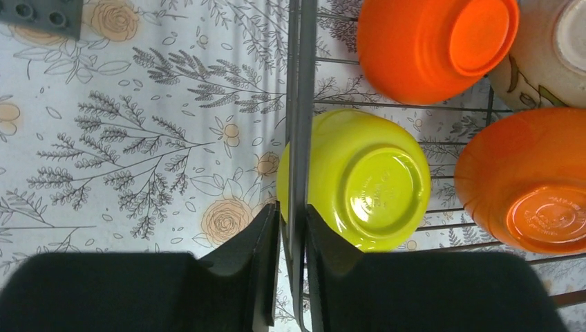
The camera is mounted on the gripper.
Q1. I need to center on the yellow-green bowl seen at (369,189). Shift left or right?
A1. Right

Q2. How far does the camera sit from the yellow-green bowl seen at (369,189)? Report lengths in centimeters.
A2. About 18.4 cm

